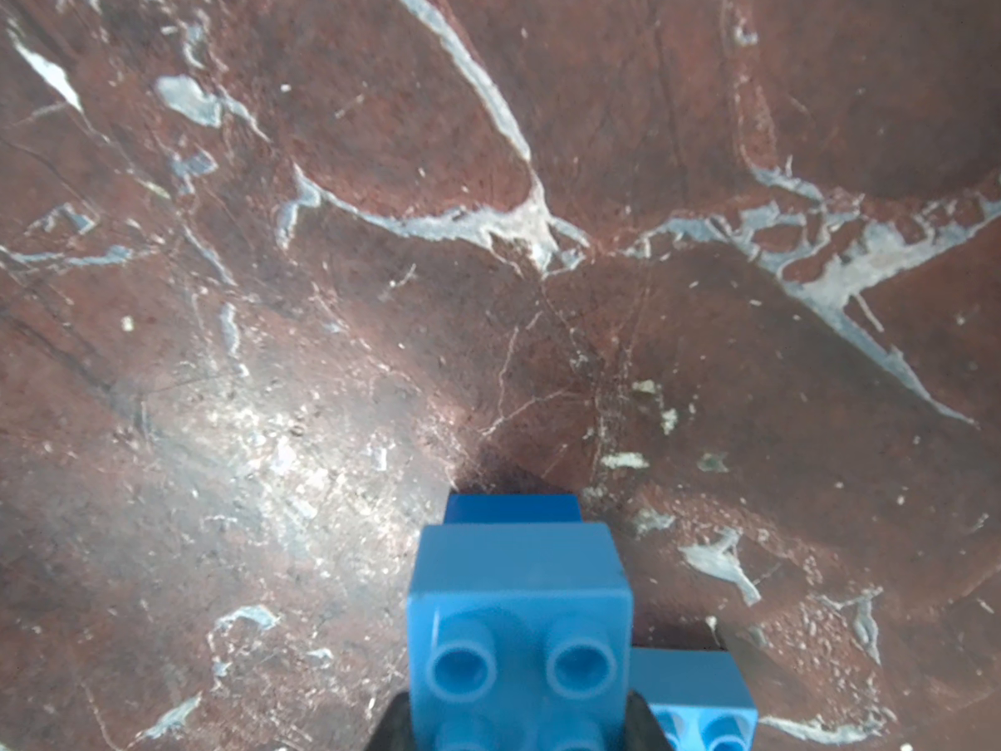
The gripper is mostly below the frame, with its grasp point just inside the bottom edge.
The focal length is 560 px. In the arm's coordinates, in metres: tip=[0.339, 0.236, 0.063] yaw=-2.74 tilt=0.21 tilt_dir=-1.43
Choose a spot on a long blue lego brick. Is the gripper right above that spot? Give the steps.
Long blue lego brick: at (518, 608)
Where the gripper would land: (517, 720)
Gap right in the image ≈ -0.001 m
Gap up in the image ≈ 0.028 m
Image right, in the arm's axes = (cos(yaw), sin(yaw)) = (cos(-2.74), sin(-2.74)) = (-0.920, -0.391)
Image up, in the arm's axes = (-sin(yaw), cos(yaw)) = (0.391, -0.920)
Move = gap right × image right + gap up × image up = -0.001 × (-0.920, -0.391) + 0.028 × (0.391, -0.920) = (0.012, -0.025) m
Goal = tip + move = (0.339, 0.236) + (0.012, -0.025) = (0.351, 0.211) m
Distance to move = √(0.012² + (-0.025)²) = 0.028 m
Lined up (within 0.02 m)? 0.028 ≥ 0.02, so no
